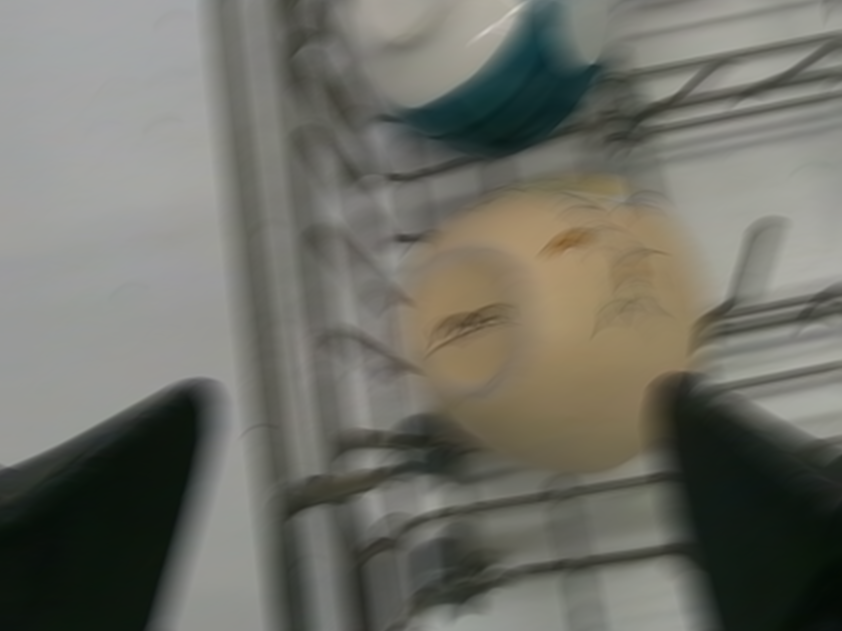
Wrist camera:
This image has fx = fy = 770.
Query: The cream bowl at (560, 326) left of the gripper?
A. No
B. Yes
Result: A
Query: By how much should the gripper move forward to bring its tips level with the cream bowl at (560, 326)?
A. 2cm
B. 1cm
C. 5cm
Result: C
